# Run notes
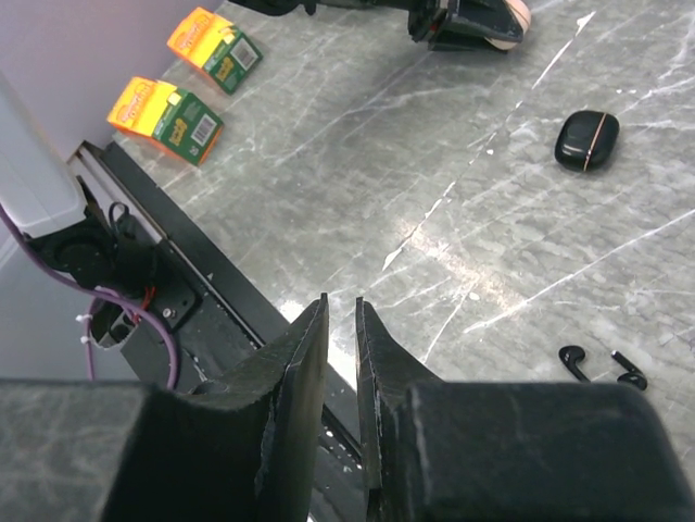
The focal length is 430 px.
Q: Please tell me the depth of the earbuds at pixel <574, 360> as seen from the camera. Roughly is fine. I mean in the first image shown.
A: Around 0.32 metres
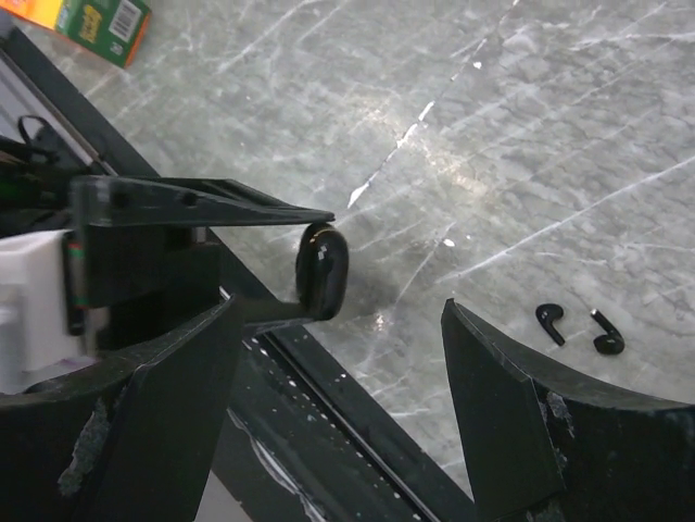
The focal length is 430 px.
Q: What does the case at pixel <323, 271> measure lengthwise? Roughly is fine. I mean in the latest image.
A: Around 0.05 metres
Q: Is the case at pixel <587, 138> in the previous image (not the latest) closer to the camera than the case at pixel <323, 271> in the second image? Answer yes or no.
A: No
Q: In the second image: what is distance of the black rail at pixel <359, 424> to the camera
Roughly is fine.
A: Around 0.35 metres
